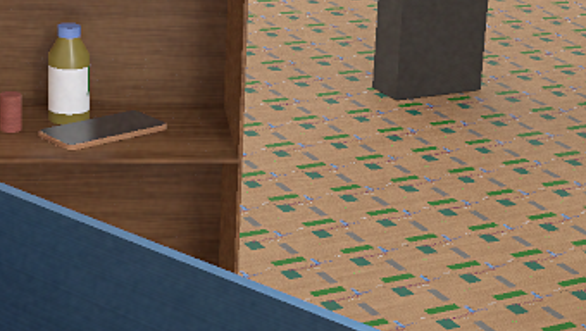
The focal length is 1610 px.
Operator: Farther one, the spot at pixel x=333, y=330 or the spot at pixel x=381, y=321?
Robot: the spot at pixel x=381, y=321
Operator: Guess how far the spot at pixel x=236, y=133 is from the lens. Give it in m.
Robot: 2.11 meters
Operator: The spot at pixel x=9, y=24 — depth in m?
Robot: 2.22 meters
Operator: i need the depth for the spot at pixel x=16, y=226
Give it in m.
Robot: 1.02 meters
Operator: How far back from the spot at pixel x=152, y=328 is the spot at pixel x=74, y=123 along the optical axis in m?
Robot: 1.21 meters
